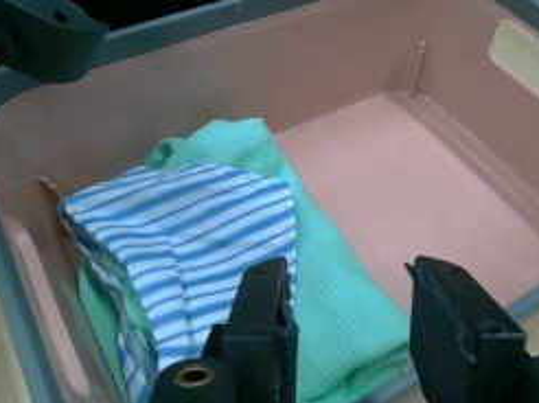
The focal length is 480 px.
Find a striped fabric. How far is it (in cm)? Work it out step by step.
Location: (174, 228)
Edge pixels: (113, 301), (295, 235)
Apparent span = √((295 − 113)² + (301 − 235)²) = 194 px
Real span ≈ 8.8 cm
Distance = focal length × real span ÷ apparent span = 480 × 8.8 ÷ 194 = 21.8 cm
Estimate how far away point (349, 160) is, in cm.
29.4
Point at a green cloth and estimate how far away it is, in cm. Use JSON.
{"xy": [351, 320], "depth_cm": 20.6}
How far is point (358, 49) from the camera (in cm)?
28.9
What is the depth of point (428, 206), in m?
0.277
